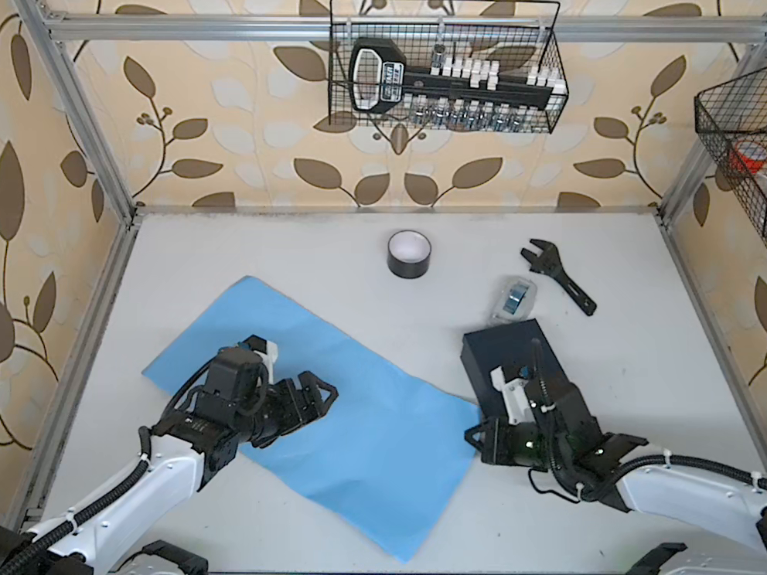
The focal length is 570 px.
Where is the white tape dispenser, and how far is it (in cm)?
(515, 301), 102.1 cm
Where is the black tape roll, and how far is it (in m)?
(408, 250), 1.145 m
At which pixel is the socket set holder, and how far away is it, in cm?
(455, 93), 85.8 cm
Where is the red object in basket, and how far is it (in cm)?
(745, 159), 81.4 cm
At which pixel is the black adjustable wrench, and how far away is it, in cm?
(548, 261), 112.7 cm
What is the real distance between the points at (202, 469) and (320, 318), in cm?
48.0
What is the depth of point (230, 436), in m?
0.65
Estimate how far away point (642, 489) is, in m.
0.60
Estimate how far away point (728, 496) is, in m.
0.51
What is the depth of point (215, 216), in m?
1.23
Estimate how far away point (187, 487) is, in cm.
58.6
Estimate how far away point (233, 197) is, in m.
1.25
